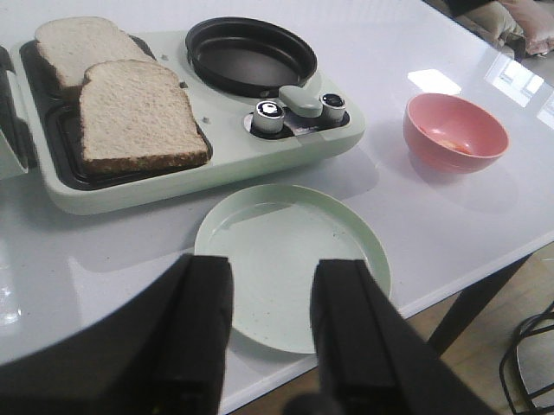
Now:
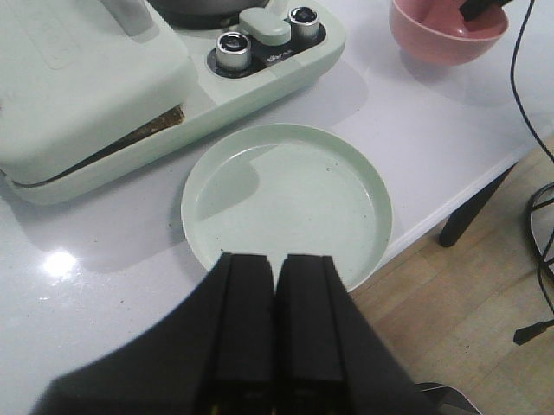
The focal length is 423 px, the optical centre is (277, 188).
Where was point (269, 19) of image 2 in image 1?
[305, 96]
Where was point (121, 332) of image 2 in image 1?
hidden
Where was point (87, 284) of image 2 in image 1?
[91, 296]
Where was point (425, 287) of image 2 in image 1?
hidden
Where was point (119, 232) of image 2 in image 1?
[131, 254]
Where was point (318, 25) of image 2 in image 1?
[344, 112]
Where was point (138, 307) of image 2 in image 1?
hidden
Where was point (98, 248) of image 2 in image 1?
[108, 265]
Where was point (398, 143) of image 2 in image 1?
[401, 226]
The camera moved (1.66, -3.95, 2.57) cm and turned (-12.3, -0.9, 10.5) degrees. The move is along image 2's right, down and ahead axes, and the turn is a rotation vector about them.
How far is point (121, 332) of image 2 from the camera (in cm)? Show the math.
Match in image 1: hidden, so can't triangulate
Depth by eye ≈ 32.8 cm
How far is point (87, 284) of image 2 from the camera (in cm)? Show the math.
Match in image 1: (91, 296)
Lens distortion: small
With the camera's turn undone = (91, 296) rotated by (12.3, 0.9, -10.5) degrees = (119, 233)
Parallax in y = 233 - 284 = -51 px
Pixels from centre = 233 - 188 = 45 px
Depth = (focal length * move down - pixels from centre * move ahead) / parallax = (423 * (-3.95) - 45 * 2.57) / (-51) = (-1670.85 - 115.65) / (-51) = -1786.5 / (-51) = 35.0 cm
